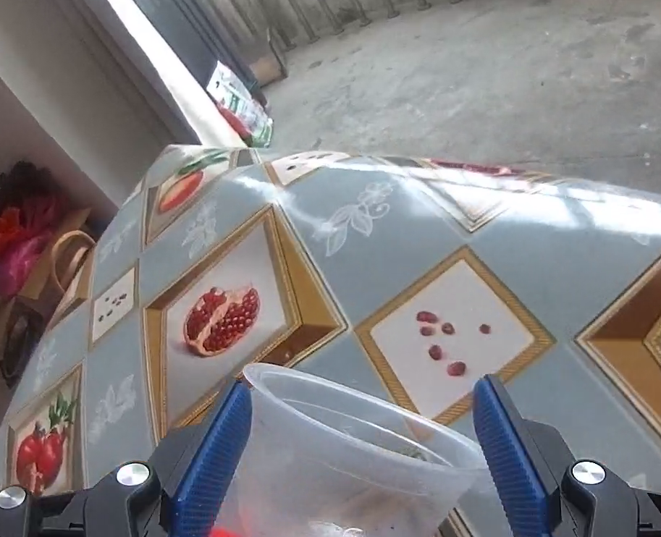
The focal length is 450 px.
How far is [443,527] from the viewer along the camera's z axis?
13.5 cm

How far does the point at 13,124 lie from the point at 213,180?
33.90 inches

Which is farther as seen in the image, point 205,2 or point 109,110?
point 205,2

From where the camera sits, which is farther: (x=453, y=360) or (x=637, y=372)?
(x=453, y=360)

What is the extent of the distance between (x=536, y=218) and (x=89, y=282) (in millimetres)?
404

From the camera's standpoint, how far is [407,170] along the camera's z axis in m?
0.259

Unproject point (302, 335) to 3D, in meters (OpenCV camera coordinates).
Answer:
(-0.014, 0.034, 0.223)

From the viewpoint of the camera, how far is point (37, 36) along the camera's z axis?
2.568ft

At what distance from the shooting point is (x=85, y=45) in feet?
2.942

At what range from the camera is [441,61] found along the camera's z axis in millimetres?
1265

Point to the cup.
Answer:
(352,475)

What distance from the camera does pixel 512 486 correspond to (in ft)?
0.259

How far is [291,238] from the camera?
0.903 feet

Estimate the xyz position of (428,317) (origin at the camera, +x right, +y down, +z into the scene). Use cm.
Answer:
(4.3, 2.2, 19.2)

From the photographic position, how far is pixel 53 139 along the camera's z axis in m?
0.868

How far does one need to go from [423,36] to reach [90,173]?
4.002 ft

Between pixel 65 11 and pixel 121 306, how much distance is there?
972 millimetres

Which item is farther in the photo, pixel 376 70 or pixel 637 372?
pixel 376 70
